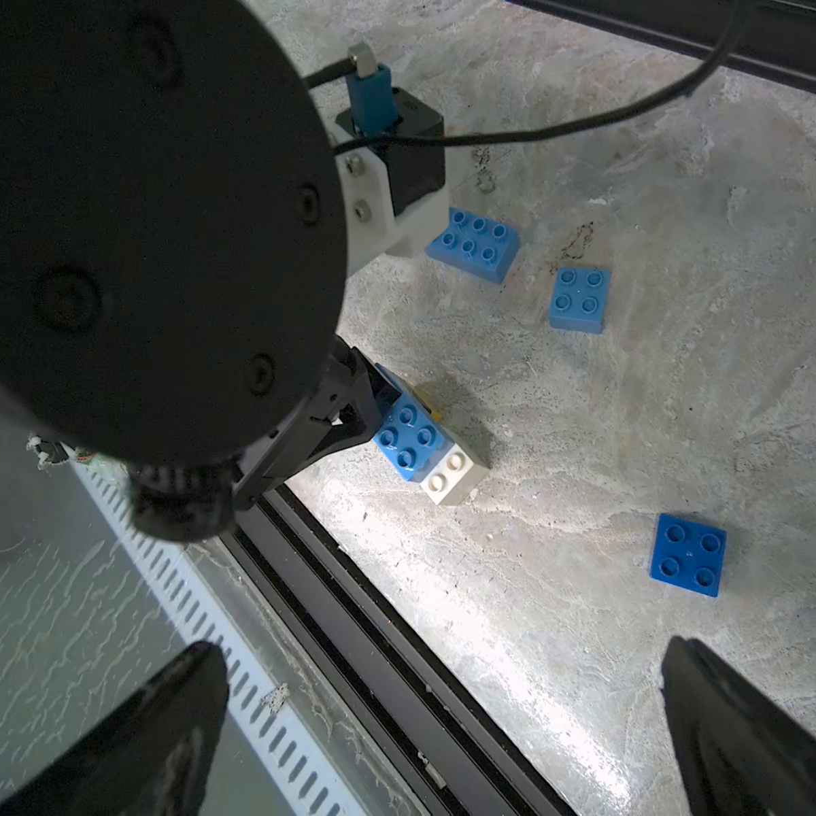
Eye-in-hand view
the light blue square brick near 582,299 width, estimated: 30 mm
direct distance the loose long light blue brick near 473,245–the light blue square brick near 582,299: 79 mm
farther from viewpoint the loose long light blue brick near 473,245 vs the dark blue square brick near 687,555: The loose long light blue brick
